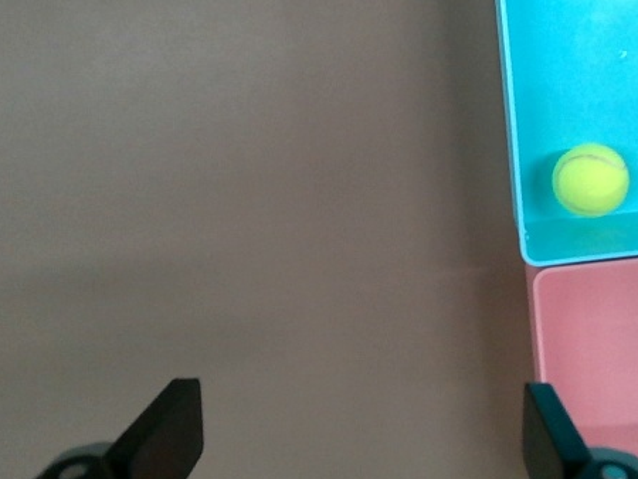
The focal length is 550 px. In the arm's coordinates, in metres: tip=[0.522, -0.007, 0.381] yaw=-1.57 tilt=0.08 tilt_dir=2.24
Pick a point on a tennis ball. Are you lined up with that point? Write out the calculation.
Tennis ball: at (590, 175)
Where the gripper would land: (413, 191)
Error right in the picture ≈ 0.155 m
Error up in the picture ≈ 0.023 m
Picture right, in the arm's axes = (cos(yaw), sin(yaw)) = (cos(-1.57), sin(-1.57)) = (0.001, -1.000)
Picture up, in the arm's axes = (-sin(yaw), cos(yaw)) = (1.000, 0.001)
Move = error right · picture right + error up · picture up = 0.155 · (0.001, -1.000) + 0.023 · (1.000, 0.001) = (0.023, -0.155) m
Target = tip + move = (0.522, -0.007) + (0.023, -0.155) = (0.545, -0.162) m
Length of the move = √(0.023² + (-0.155)²) = 0.157 m
Lined up (within 0.02 m)? 0.157 ≥ 0.02, so no
